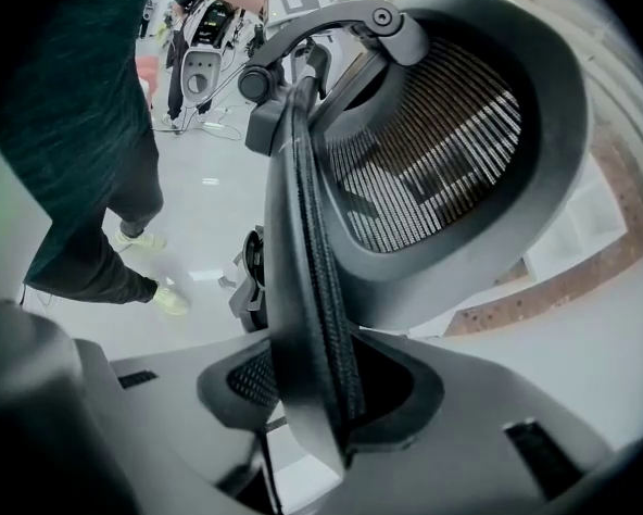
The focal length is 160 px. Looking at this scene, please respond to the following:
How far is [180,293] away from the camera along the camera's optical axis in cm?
79.4

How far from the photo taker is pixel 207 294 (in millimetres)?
879

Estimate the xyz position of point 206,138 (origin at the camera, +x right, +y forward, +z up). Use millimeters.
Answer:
(-1096, 1146, 1110)

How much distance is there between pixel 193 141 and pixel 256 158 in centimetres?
62.5

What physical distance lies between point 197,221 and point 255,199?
486 millimetres

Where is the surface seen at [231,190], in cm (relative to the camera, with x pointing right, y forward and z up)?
(-71.4, 114.9, 52.3)

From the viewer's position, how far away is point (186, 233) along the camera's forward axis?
89.3cm

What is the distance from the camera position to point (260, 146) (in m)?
0.252

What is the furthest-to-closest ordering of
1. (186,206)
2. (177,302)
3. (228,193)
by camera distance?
(228,193)
(186,206)
(177,302)

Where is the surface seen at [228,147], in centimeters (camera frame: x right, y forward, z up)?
(-89.0, 124.8, 103.6)

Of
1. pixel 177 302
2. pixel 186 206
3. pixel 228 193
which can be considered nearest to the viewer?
pixel 177 302

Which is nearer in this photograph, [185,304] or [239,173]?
[185,304]

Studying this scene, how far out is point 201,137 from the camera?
43.94 inches

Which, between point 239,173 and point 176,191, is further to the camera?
point 239,173

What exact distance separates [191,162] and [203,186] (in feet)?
0.955

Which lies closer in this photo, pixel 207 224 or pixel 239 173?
pixel 207 224

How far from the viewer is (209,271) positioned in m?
0.919

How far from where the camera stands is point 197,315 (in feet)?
2.659

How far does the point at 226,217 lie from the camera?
42.22 inches

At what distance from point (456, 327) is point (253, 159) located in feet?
7.700

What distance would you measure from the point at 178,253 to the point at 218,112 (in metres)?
1.710

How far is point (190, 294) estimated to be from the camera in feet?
2.694

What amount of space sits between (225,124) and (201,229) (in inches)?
51.29
